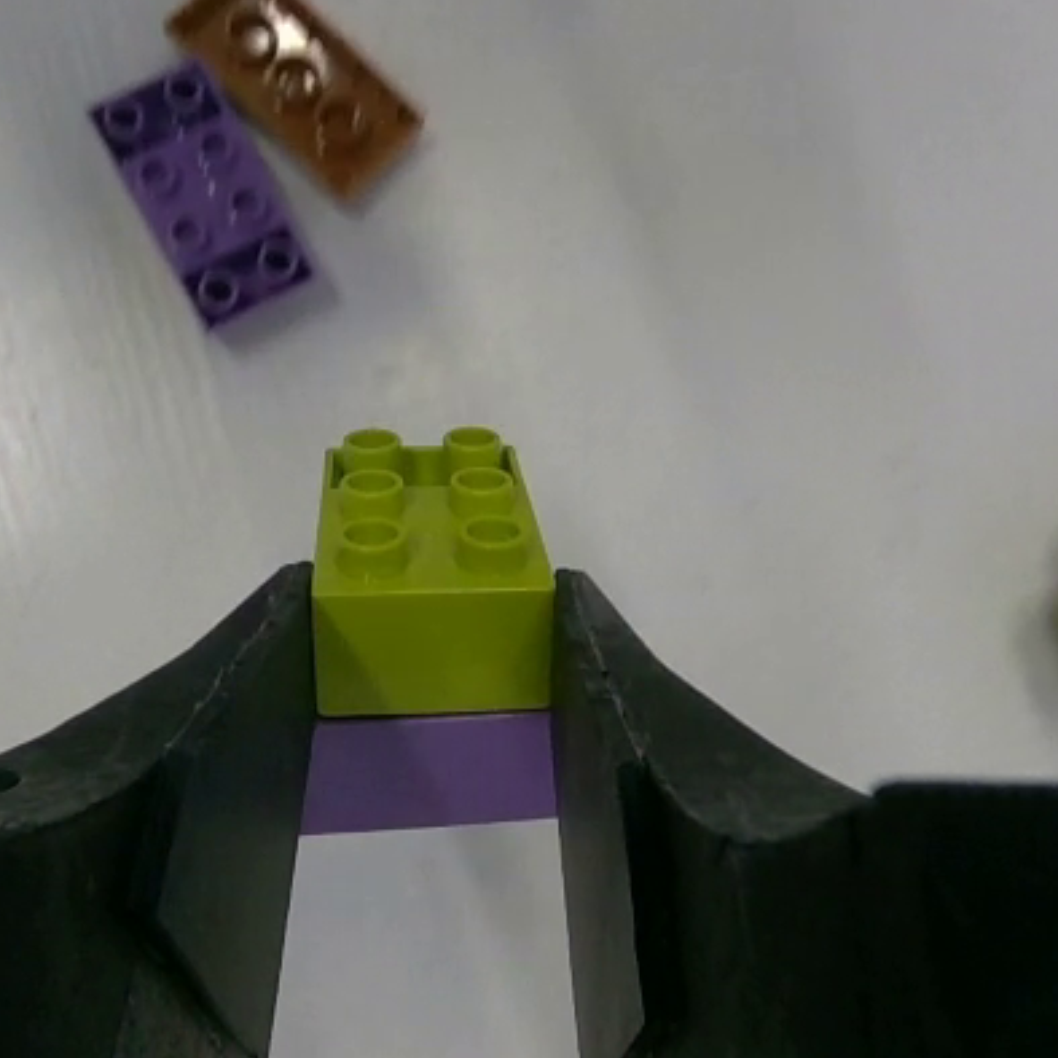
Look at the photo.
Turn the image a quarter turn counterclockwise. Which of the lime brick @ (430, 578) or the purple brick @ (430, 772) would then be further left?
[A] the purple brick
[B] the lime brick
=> B
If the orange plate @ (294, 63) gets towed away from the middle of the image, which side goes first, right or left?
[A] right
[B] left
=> B
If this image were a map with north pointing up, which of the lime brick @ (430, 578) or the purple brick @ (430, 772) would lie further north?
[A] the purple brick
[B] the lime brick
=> B
